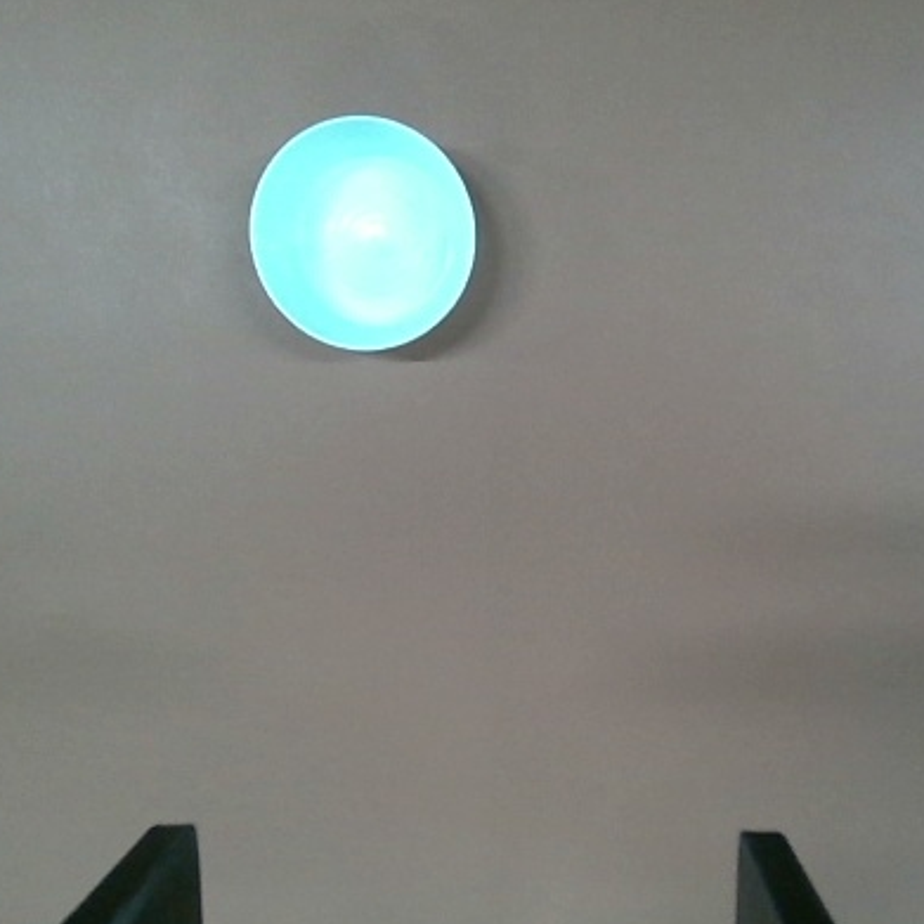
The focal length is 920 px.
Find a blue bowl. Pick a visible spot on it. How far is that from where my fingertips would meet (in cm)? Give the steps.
Where the fingertips would meet: at (477, 851), depth ≈ 16.4 cm
Blue bowl: at (360, 220), depth ≈ 51.6 cm
Forward = object depth - fingertip depth = 51.6 - 16.4 = 35.2 cm
Right of the fingertips ≈ -8.9 cm
Down from the fingertips ≈ -22.8 cm
Total distance = √(forward² + right² + down²) = √(35.2² + (-8.9)² + (-22.8)²) = 42.9 cm
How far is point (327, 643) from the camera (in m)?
0.566
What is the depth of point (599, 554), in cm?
55.3
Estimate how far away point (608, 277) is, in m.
0.524
